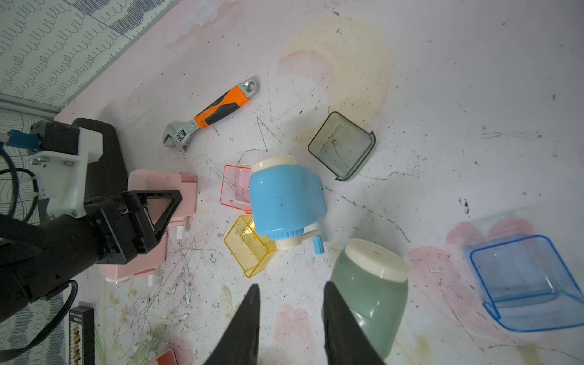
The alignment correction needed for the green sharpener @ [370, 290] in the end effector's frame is 5.7 centimeters right and 4.4 centimeters down.
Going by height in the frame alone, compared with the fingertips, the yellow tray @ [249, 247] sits higher.
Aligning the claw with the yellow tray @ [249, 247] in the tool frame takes 5.8 centimeters left and 12.2 centimeters down.
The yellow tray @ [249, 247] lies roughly 20.6 centimeters from the fingertips.
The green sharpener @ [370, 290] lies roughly 8.0 centimeters from the fingertips.
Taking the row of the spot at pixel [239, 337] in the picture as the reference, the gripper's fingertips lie above it.
